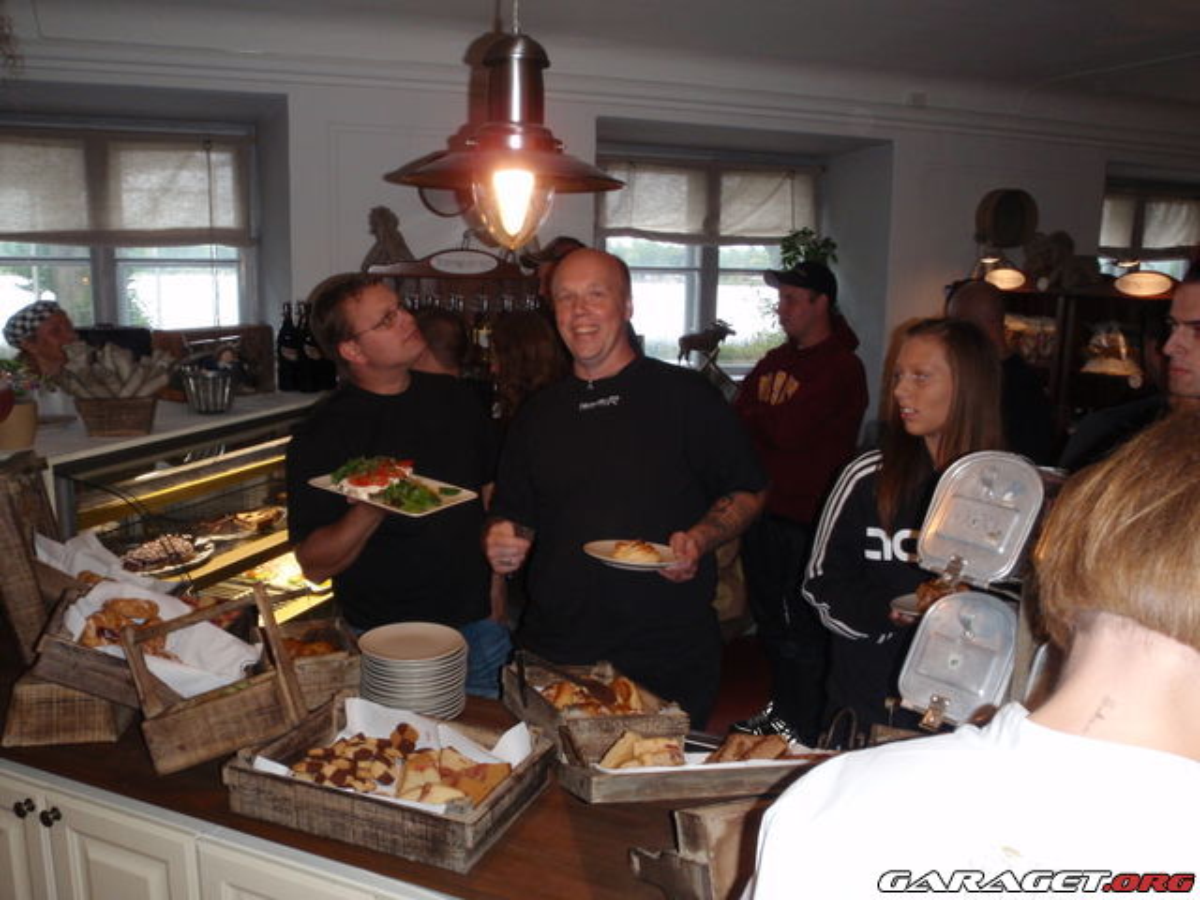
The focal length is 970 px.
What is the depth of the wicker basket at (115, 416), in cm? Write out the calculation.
Opposite edges: (77, 412), (156, 411)
Physical size ≈ 22.1 cm
Apparent size = √((156 - 77)² + (412 - 411)²) = 79 px
Distance from the camera = focal length × physical size / apparent size = 970 × 22.1 / 79 = 271.4 cm
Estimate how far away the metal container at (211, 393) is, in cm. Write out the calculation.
Opposite edges: (182, 384), (234, 384)
Physical size ≈ 16.7 cm
Apparent size = 234 - 182 = 52 px
Distance from the camera = focal length × physical size / apparent size = 970 × 16.7 / 52 = 311.5 cm
